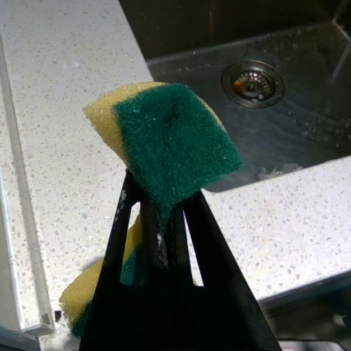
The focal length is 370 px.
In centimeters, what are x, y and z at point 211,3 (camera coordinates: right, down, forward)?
(5.8, -29.9, 65.5)

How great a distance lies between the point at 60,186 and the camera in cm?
31.9

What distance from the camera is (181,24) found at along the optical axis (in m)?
0.667

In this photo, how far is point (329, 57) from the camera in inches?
29.70

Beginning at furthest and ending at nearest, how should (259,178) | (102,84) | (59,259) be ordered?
1. (259,178)
2. (102,84)
3. (59,259)

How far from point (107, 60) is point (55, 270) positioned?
9.19 inches

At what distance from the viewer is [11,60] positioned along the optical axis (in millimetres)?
380

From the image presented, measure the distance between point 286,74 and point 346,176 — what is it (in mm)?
414

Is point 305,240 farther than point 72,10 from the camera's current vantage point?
No

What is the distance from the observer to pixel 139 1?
59.8 cm

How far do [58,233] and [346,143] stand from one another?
539 mm

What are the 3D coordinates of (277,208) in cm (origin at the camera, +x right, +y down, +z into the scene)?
(8.8, 2.9, 33.5)

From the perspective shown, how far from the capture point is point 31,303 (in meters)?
0.245

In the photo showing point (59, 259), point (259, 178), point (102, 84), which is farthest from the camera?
point (259, 178)

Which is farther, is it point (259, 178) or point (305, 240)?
point (259, 178)

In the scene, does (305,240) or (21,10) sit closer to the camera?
(305,240)

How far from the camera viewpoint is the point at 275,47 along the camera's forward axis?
754 millimetres

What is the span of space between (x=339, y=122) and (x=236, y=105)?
0.594ft

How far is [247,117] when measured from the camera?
26.29 inches

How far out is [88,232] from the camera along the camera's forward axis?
0.996 feet

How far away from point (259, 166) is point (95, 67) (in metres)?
0.337

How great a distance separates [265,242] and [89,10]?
13.19 inches

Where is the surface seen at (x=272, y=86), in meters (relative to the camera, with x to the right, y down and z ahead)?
(0.175, -0.165, 0.707)
